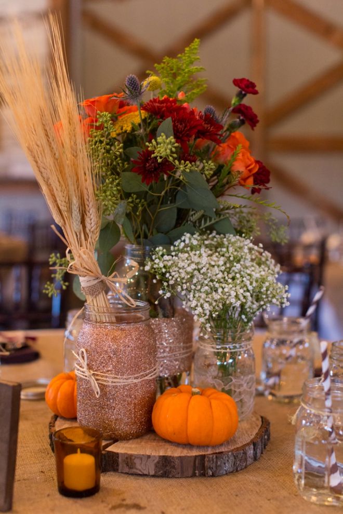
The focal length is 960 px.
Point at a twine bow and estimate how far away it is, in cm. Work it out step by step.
Pixel: (94, 273)
Edges: (51, 226), (135, 301)
Size in pixels = √((135 - 51)² + (301 - 226)²) = 113 px
Actual size ≈ 13.5 cm
Depth = focal length · actual size / size in pixels = 960 · 13.5 / 113 = 114.7 cm
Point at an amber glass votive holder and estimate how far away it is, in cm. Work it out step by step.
Pixel: (78, 461)
Edges: (77, 427), (79, 497)
Size in pixels = √((79 - 77)² + (497 - 427)²) = 70 px
Actual size ≈ 7.8 cm
Depth = focal length · actual size / size in pixels = 960 · 7.8 / 70 = 107.0 cm
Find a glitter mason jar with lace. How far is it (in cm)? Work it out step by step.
Pixel: (162, 322)
Edges: (134, 245), (185, 383)
Size in pixels = √((185 - 134)² + (383 - 245)²) = 147 px
Actual size ≈ 19.2 cm
Depth = focal length · actual size / size in pixels = 960 · 19.2 / 147 = 125.4 cm
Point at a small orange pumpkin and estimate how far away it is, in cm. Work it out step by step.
Pixel: (195, 416)
Edges: (152, 413), (237, 419)
Size in pixels = √((237 - 152)² + (419 - 413)²) = 85 px
Actual size ≈ 10.1 cm
Depth = focal length · actual size / size in pixels = 960 · 10.1 / 85 = 114.1 cm
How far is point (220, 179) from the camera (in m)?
1.235
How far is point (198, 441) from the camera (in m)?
1.139
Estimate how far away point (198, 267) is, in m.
1.186
